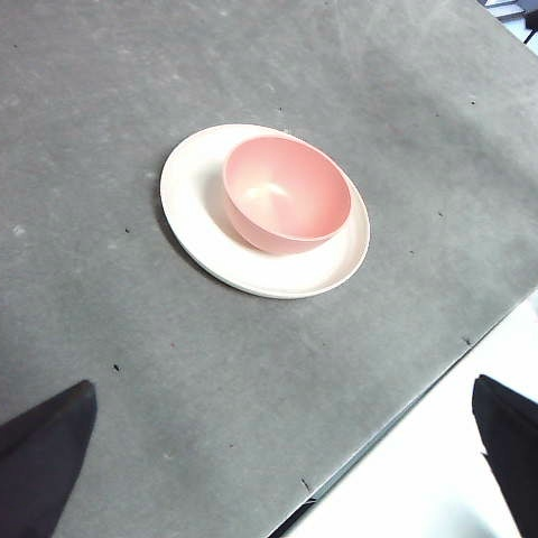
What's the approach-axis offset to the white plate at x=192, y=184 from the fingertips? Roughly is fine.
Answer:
36 cm
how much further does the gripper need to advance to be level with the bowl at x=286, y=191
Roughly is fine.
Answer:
40 cm
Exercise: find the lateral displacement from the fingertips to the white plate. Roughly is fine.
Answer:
9 cm left
